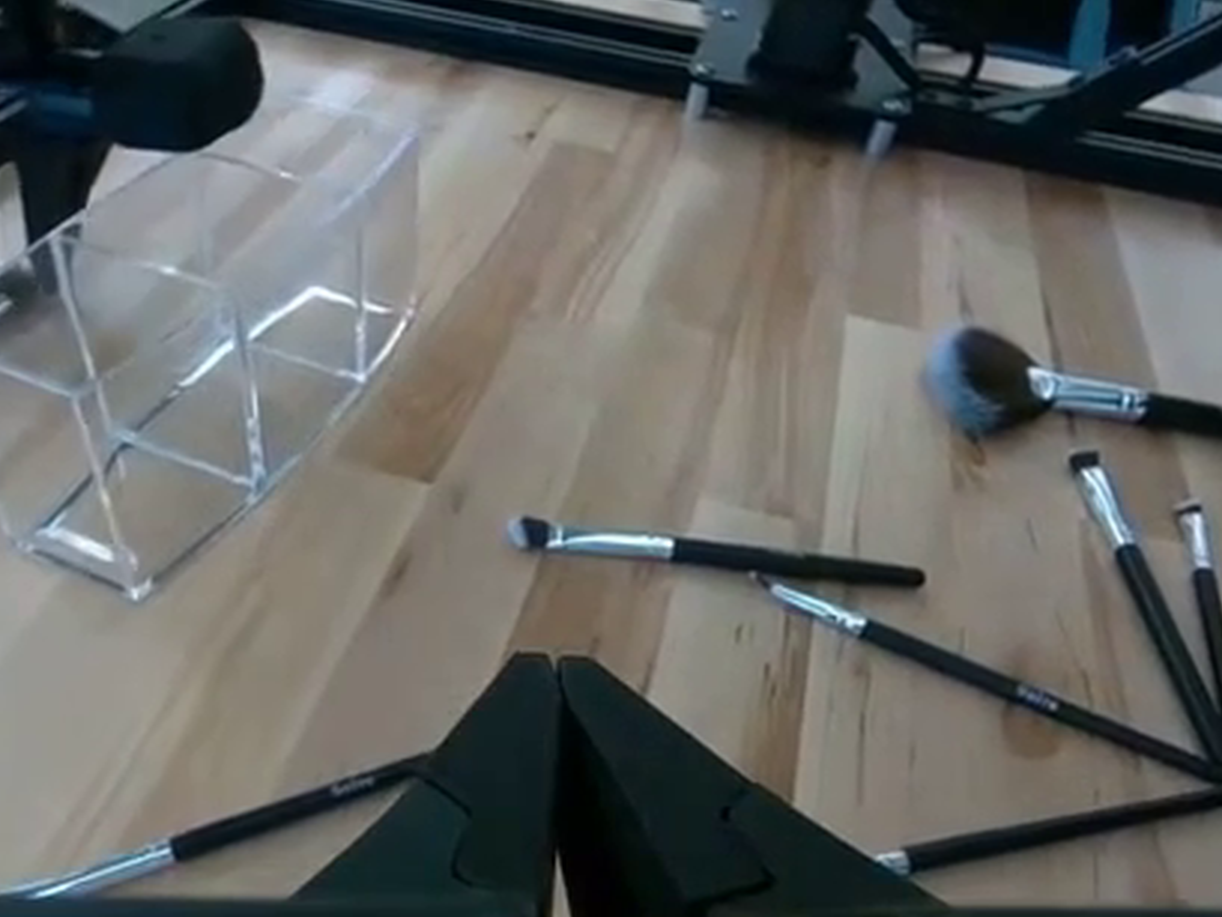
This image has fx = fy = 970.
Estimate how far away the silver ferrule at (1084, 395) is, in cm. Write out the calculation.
True size ≈ 4.7 cm
Edge pixels: (1029, 385), (1146, 408)
Size in pixels = √((1146 − 1029)² + (408 − 385)²) = 119 px
Distance = focal length × true size ÷ size in pixels = 970 × 4.7 ÷ 119 = 38.3 cm
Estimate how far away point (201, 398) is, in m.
0.358
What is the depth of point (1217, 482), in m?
0.363
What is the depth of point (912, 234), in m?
0.484
